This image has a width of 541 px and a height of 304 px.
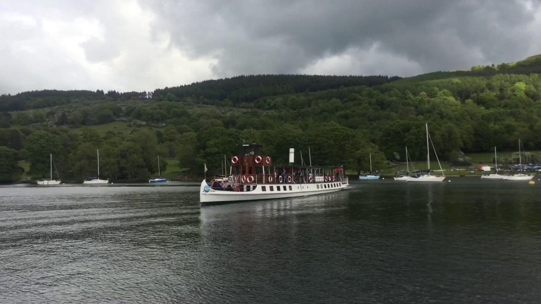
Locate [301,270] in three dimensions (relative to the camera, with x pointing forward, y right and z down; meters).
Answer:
(25.22, 2.00, 7.59)

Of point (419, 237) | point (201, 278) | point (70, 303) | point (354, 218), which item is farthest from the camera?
point (354, 218)

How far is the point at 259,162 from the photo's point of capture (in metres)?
73.4

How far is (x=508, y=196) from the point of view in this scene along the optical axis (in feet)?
244

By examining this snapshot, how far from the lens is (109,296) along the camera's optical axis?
21062 millimetres

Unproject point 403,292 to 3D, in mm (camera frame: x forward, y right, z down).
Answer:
(20734, 7043, 7423)

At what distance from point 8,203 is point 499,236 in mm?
82919

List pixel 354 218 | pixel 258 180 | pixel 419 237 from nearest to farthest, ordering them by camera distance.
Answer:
pixel 419 237, pixel 354 218, pixel 258 180

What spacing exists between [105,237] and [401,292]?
2910cm

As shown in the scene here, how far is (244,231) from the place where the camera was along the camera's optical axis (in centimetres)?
3975

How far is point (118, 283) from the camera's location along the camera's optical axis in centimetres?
2314

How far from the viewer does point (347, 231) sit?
3931cm

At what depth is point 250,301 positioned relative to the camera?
19828mm

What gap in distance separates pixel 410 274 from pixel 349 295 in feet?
18.2

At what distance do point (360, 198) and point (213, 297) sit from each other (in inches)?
2405

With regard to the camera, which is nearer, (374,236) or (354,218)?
(374,236)

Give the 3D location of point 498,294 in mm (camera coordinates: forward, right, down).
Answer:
(20234, 11775, 7374)

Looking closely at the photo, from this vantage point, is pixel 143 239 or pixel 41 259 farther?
pixel 143 239

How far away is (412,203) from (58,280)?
54.9 metres

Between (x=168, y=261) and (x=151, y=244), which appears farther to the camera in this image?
(x=151, y=244)

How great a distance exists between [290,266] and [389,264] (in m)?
6.60

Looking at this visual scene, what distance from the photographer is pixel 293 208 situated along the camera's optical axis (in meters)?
61.3

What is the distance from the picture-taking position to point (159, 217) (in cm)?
5156
